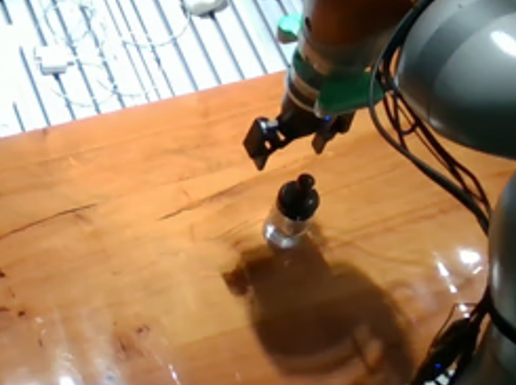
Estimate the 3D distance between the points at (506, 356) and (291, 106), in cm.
47.0
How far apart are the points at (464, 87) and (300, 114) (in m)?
0.38
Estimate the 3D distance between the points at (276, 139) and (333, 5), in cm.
28.8
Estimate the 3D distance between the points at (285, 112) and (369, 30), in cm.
22.2
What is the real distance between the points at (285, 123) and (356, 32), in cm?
22.6
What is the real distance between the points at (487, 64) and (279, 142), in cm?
45.5
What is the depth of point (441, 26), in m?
0.86
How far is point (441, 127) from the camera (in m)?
0.87
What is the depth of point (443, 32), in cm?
85.3
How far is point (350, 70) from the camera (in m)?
1.09
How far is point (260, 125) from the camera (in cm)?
123.1
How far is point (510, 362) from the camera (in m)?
0.85
